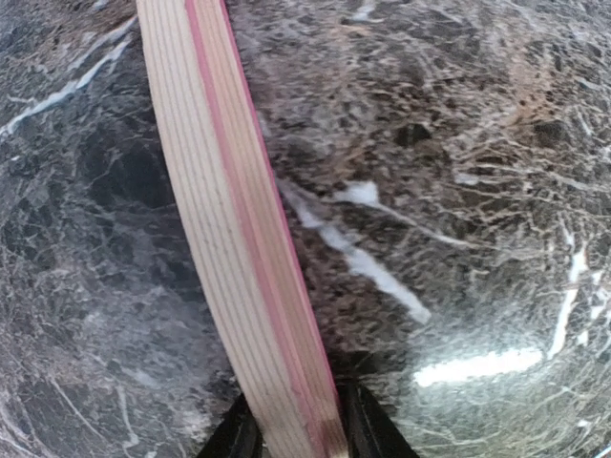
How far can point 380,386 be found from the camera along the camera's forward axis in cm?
9.3

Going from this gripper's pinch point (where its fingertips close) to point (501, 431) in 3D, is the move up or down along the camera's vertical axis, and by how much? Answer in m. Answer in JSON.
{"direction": "down", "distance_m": 0.022}

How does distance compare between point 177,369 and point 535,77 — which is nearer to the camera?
point 535,77

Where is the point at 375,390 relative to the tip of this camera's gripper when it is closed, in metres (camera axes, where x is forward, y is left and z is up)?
(0.001, -0.022, 0.003)

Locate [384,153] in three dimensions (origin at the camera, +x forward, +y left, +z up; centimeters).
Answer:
(8.4, -2.3, 2.1)

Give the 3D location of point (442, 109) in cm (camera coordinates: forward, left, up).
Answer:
(8.1, -4.0, 3.4)

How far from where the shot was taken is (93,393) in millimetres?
108

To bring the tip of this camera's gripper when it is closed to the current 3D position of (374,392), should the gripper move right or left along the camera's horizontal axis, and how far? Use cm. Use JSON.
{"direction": "right", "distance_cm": 2.2}

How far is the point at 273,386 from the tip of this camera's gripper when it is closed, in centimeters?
2.6

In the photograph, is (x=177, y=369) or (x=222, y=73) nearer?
(x=222, y=73)

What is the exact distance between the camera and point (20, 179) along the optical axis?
100 mm

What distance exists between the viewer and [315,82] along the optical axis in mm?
84

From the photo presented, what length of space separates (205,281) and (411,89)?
7.4 centimetres

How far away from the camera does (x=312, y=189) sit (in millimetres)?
88

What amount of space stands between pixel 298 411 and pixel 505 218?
7.8cm

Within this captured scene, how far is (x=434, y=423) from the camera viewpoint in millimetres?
92

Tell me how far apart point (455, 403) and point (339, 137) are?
9.3cm

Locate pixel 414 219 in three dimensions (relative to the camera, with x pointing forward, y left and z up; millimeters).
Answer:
(86, -32, 3)

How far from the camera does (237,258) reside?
7.2cm

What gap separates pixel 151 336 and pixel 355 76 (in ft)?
0.339

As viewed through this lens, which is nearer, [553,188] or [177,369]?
[553,188]

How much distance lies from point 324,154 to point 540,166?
67 millimetres

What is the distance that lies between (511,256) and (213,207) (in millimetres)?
84

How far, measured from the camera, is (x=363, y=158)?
0.085 meters

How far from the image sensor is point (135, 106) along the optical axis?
9.1cm
